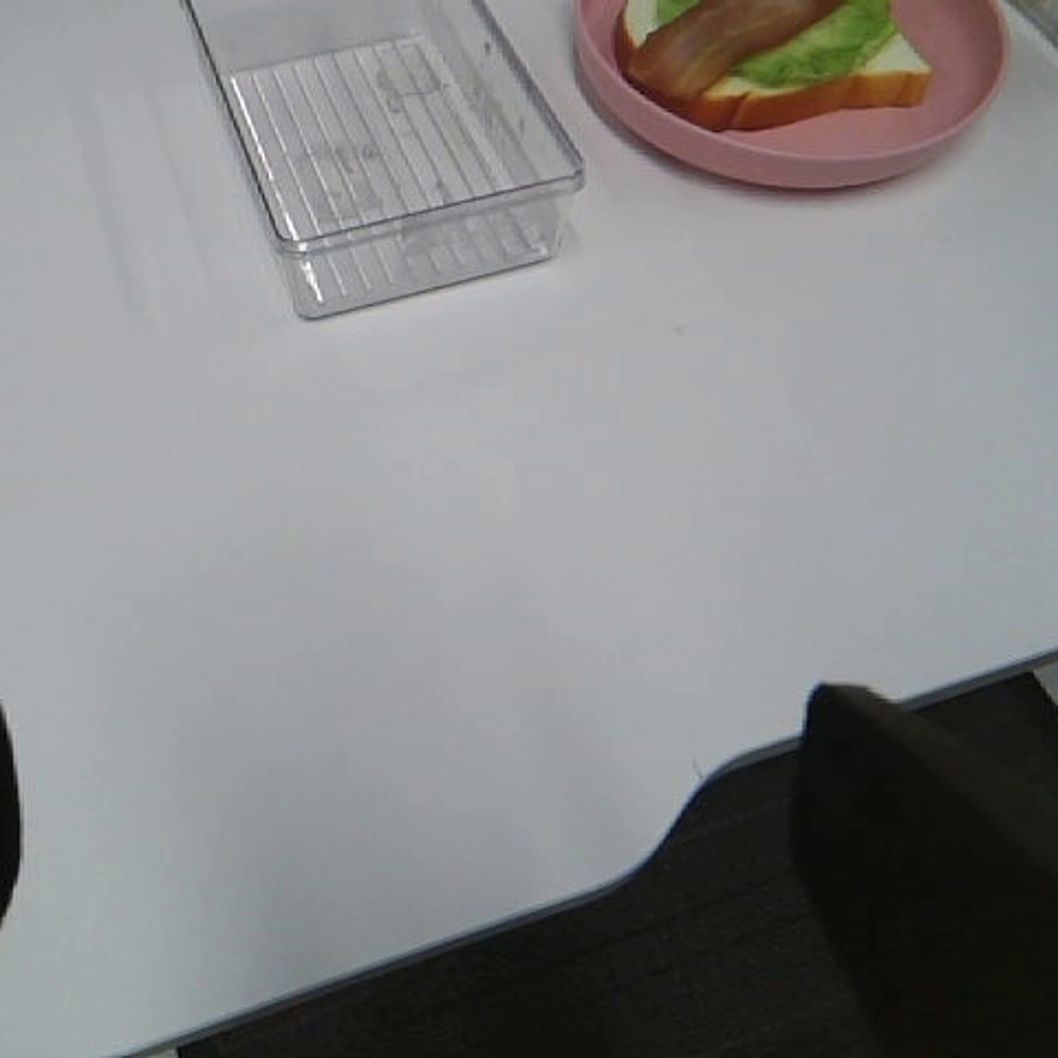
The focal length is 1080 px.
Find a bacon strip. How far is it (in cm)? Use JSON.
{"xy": [684, 56], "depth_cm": 52.1}
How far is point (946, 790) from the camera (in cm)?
9.3
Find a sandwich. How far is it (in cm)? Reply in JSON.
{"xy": [728, 65], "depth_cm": 51.8}
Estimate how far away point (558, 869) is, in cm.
34.4
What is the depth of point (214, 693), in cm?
37.4
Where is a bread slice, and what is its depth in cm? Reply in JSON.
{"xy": [895, 78], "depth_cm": 52.8}
